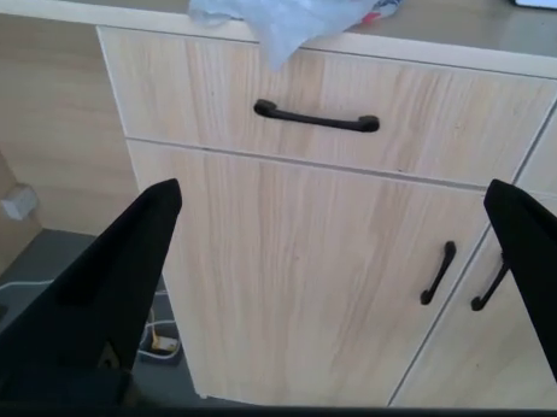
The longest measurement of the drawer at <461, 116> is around 43.1 centimeters.
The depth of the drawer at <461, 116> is 38.7 centimeters.
